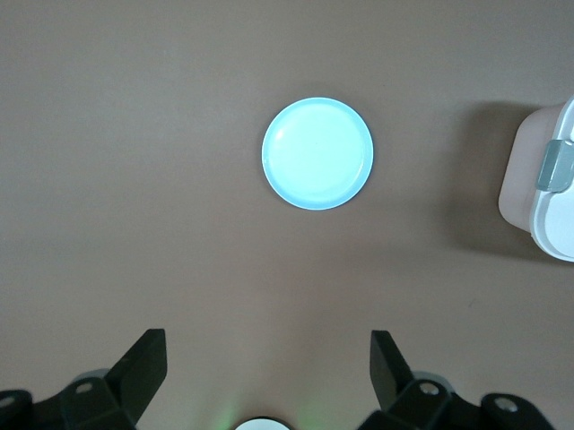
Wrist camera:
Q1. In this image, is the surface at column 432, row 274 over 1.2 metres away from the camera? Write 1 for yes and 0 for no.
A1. 0

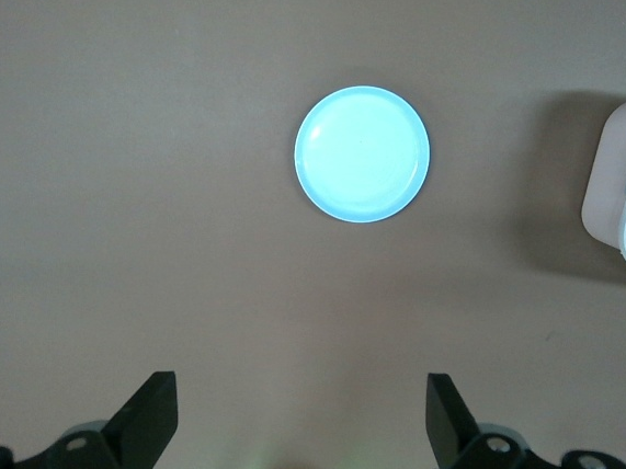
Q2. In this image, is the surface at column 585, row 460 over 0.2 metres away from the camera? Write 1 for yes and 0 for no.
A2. 0

